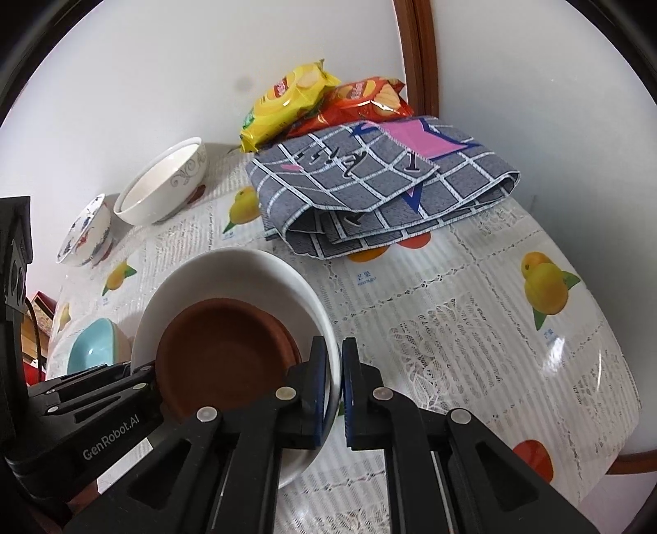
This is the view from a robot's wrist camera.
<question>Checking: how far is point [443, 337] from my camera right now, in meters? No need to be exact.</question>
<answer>It's roughly 0.17 meters from the lens.</answer>
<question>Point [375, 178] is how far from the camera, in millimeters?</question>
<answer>242 millimeters or so.</answer>
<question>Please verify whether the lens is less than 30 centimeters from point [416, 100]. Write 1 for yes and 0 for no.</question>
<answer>0</answer>
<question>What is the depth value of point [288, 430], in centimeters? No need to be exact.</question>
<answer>That's 7 centimeters.</answer>
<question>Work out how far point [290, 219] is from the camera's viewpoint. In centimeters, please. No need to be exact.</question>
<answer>The camera is 18 centimeters from point [290, 219].</answer>
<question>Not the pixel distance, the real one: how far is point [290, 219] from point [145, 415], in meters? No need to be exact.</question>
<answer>About 0.15 meters, straight-line.</answer>
